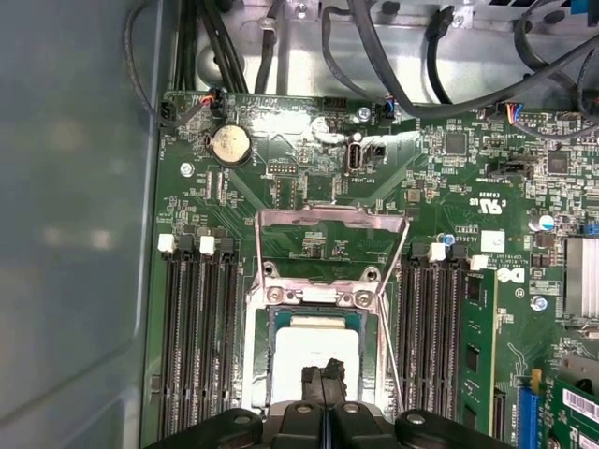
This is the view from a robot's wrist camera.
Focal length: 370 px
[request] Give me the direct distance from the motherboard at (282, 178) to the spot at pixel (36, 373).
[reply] approx. 0.136 meters
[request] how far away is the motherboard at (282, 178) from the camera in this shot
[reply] approx. 0.203 meters
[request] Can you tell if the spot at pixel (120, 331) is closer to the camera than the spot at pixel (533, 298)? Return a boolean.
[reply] true
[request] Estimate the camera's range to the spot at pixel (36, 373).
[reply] approx. 0.116 meters
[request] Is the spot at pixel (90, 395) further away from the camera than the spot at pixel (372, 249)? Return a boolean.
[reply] false
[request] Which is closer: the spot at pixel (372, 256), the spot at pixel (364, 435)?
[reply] the spot at pixel (364, 435)
